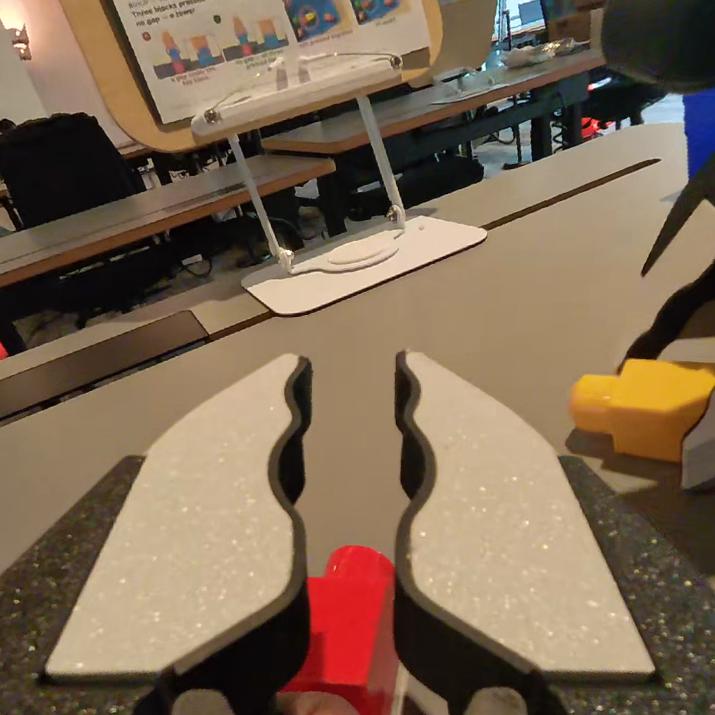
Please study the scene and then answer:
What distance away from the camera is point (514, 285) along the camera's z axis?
45.0 cm

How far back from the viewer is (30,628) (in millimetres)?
64

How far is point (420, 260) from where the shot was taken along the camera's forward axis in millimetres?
539

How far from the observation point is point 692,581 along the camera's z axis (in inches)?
2.86

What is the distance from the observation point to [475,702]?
57mm

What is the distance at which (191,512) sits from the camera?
0.082 meters

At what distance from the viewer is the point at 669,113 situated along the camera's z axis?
4.340 m

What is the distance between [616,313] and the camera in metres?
0.371

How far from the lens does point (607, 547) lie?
3.05 inches
